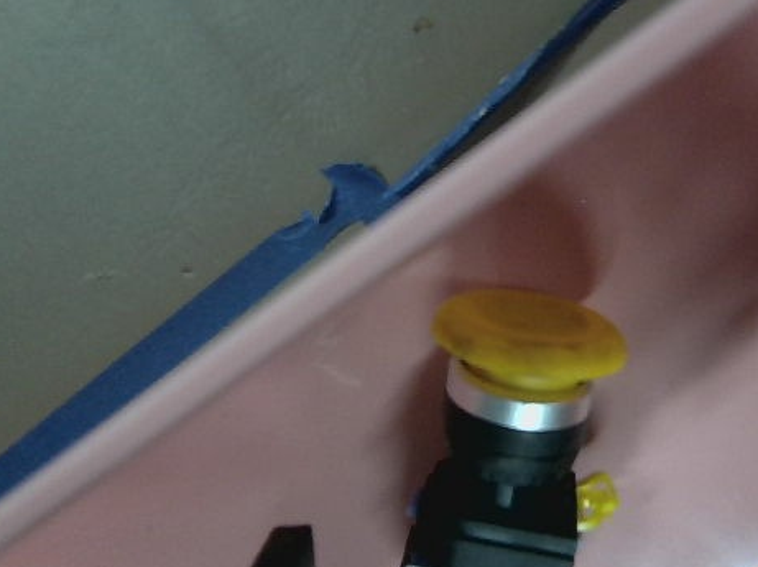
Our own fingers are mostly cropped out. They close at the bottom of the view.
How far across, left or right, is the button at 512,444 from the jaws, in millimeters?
7 mm to the left
